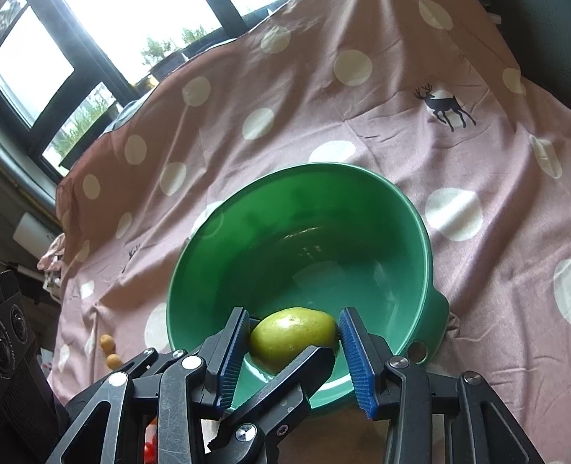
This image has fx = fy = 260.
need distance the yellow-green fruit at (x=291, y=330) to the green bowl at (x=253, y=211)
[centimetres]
Approx. 16.8cm
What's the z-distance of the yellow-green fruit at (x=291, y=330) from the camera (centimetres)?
Approx. 10.3cm
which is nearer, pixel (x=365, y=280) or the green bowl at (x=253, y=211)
Pixel (x=365, y=280)
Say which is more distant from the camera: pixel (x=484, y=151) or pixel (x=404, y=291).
Pixel (x=484, y=151)
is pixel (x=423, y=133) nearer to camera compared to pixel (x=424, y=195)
No
